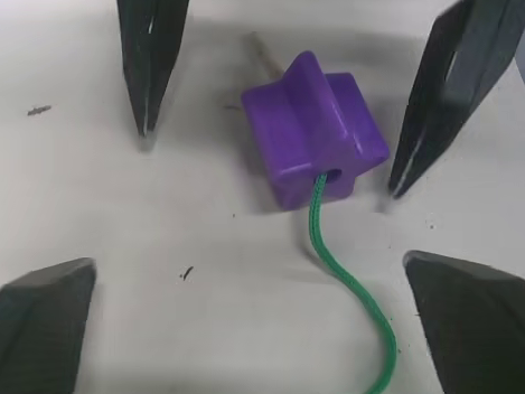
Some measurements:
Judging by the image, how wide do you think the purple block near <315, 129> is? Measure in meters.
approx. 0.032 meters
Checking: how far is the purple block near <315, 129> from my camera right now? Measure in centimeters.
approx. 11.3 centimeters
